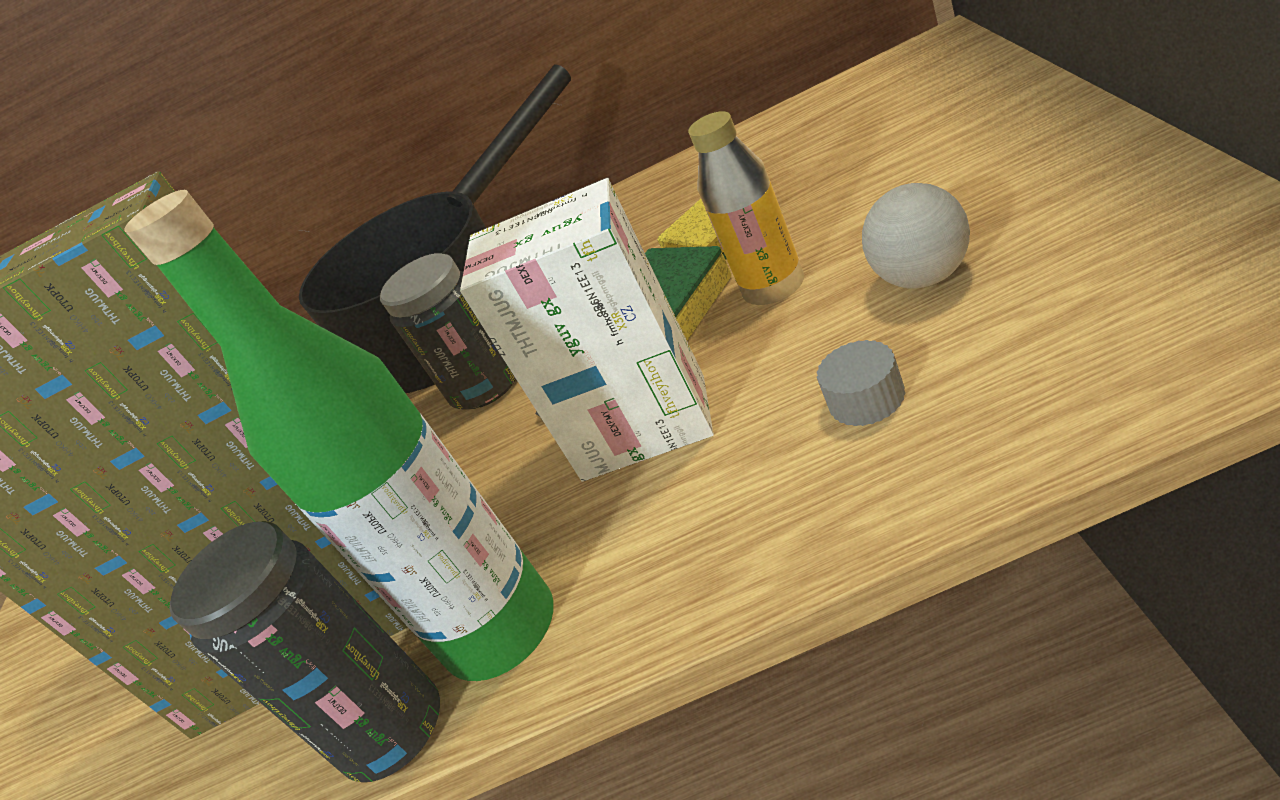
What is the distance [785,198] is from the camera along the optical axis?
818 millimetres

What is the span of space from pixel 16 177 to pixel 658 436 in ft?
2.493

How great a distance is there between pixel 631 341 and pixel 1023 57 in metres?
0.492

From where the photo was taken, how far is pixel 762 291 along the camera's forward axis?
70.8cm

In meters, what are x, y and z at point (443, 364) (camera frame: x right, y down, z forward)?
(-0.149, -0.027, 0.734)

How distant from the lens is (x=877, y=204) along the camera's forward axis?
63.3 centimetres

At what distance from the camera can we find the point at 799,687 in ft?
4.446

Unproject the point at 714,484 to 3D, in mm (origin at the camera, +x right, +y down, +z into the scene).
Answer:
(46, 52, 596)

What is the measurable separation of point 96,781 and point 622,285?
466 millimetres

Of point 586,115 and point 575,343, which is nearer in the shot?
point 575,343

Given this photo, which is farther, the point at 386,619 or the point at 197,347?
the point at 386,619

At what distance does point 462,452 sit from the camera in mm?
733

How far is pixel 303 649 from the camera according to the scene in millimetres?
466

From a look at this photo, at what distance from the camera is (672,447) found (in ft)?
2.079

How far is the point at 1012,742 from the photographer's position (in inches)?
46.50

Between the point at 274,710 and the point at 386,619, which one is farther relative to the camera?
the point at 386,619

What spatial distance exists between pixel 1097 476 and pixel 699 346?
11.82 inches
